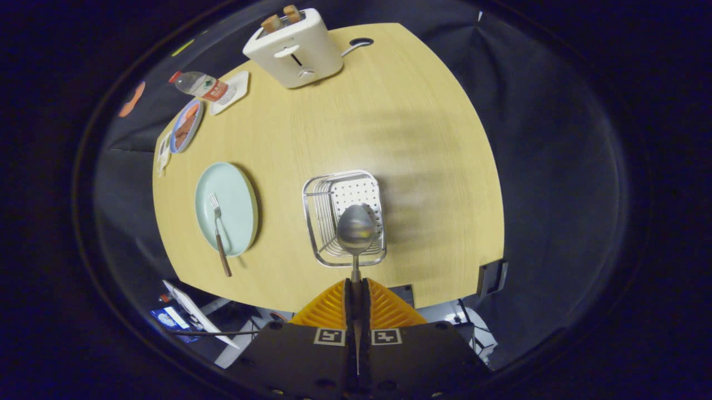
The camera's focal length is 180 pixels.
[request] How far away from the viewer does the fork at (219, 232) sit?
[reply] 30.2 centimetres.
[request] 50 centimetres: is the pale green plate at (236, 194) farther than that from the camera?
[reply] Nope.
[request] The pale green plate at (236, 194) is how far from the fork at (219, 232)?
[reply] 11.9 centimetres.
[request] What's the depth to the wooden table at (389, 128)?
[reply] 26.2 centimetres.
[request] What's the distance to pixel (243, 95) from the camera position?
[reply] 27.2 centimetres.
